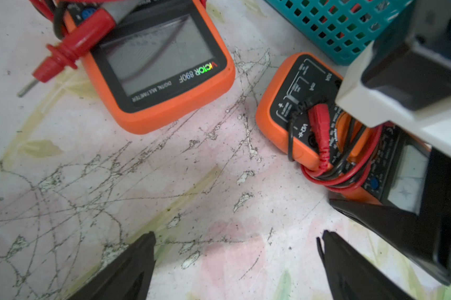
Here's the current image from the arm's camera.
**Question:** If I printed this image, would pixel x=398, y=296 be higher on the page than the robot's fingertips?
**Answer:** No.

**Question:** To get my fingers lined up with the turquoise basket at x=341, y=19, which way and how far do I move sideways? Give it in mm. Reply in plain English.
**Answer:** 90 millimeters right, roughly.

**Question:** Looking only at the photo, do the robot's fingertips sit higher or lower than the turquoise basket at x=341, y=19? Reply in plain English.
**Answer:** The robot's fingertips are lower in the photo.

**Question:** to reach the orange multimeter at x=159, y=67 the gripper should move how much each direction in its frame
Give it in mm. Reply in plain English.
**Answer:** Move the gripper 47 millimeters left, 78 millimeters up and 50 millimeters forward.

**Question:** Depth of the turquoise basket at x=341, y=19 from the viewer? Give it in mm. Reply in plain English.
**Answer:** Its depth is about 155 millimeters.

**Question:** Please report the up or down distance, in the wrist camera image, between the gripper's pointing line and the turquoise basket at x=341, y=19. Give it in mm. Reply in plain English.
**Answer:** Shift 109 millimeters up to line up.

